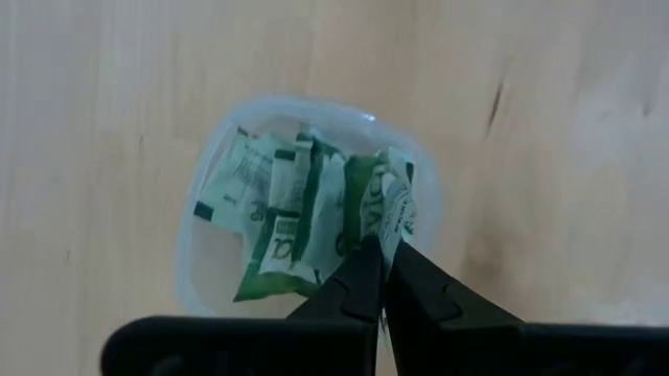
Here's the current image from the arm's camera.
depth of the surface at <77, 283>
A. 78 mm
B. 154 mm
B.
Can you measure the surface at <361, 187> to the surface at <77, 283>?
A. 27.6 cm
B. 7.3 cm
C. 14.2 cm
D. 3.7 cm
C.
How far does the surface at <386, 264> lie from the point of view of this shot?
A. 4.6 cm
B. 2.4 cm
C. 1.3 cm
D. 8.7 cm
D.
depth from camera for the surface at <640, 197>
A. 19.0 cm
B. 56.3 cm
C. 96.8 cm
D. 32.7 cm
A.
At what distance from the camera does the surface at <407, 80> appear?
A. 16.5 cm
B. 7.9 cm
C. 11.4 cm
A.
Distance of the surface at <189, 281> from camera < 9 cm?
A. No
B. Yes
A.
